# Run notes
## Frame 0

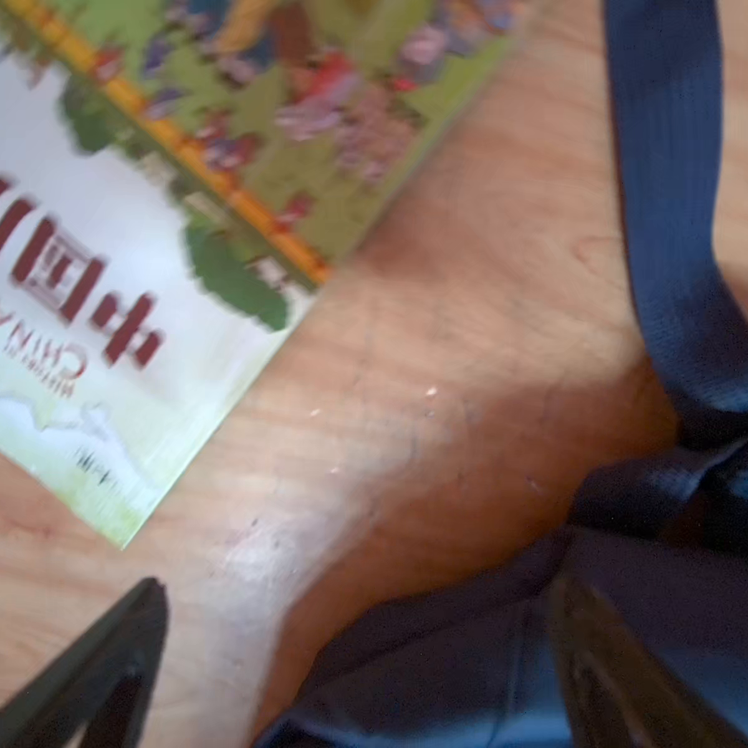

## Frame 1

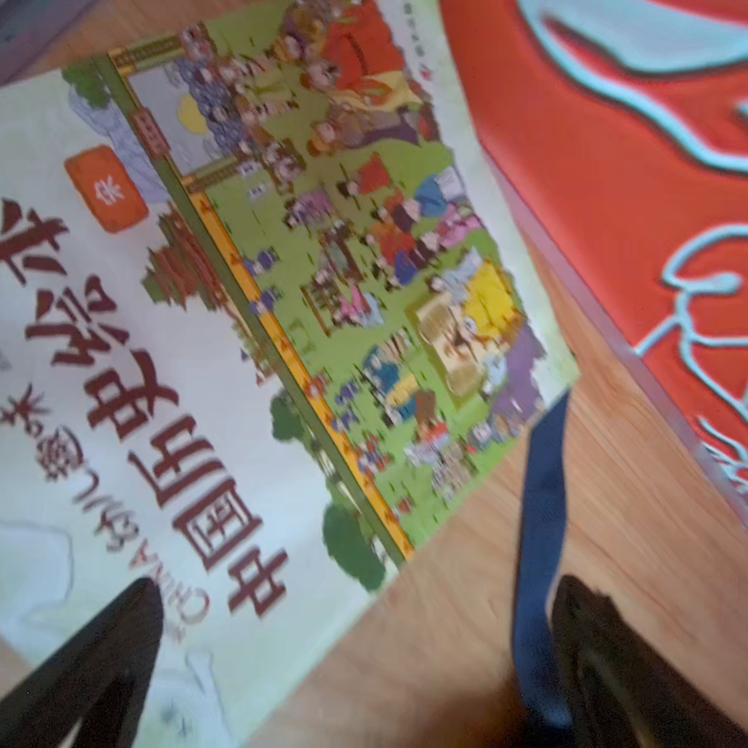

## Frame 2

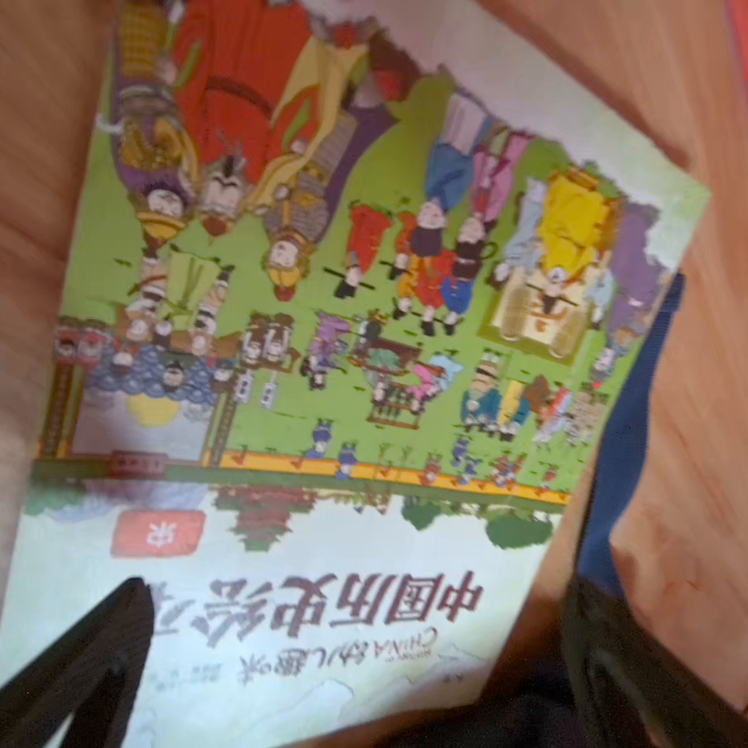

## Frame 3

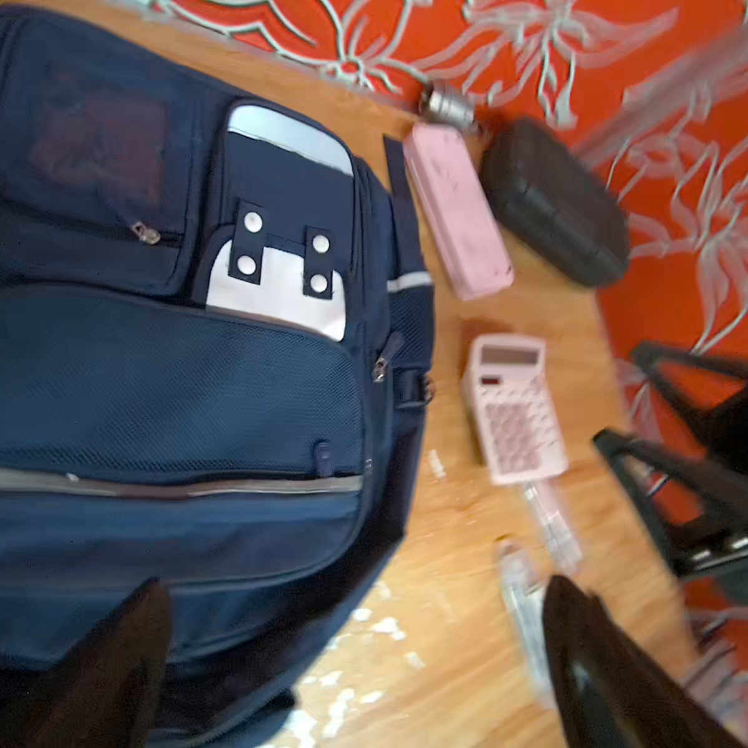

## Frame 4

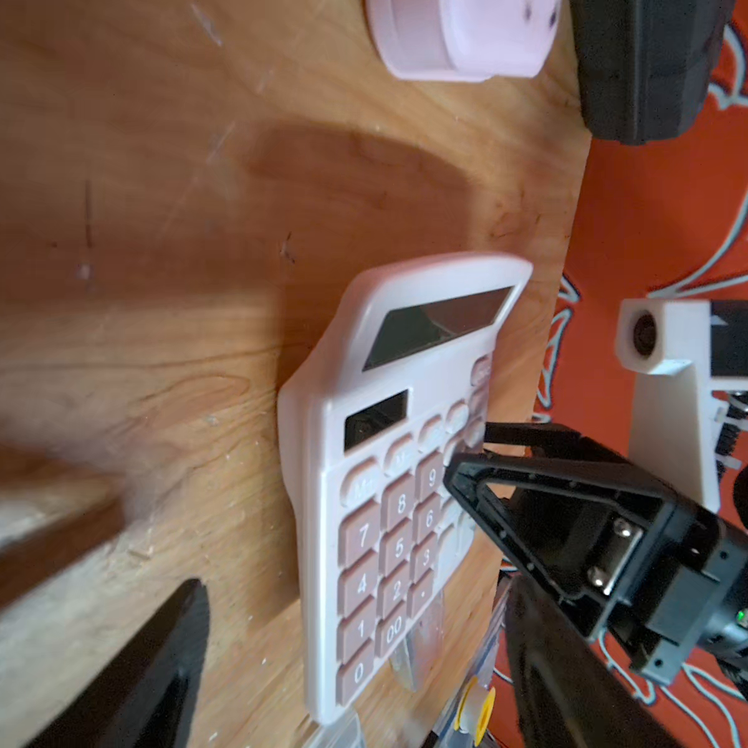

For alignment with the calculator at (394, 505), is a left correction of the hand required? no
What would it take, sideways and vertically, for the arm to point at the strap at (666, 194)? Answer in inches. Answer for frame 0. The horizontal and vertical correction to target the strap at (666, 194) is 3.5 inches right and 2.9 inches up.
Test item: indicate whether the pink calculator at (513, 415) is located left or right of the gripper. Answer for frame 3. Horizontally, the pink calculator at (513, 415) is offset from the gripper to the right.
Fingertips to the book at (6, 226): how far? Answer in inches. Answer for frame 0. The distance from the fingertips to the book at (6, 226) is 5.2 inches.
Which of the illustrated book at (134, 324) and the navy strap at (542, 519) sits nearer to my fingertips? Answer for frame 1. Comparing distances from the fingertips to the illustrated book at (134, 324) and to the navy strap at (542, 519), the shorter one belongs to the illustrated book.
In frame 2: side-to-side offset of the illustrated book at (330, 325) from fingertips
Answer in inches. The lateral offset of the illustrated book at (330, 325) from the gripper fingertips is 0.2 inches left.
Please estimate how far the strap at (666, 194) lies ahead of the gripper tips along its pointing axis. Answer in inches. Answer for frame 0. Moving straight along its axis, the tool tip reaches the level of the strap at (666, 194) after 2.4 inches.
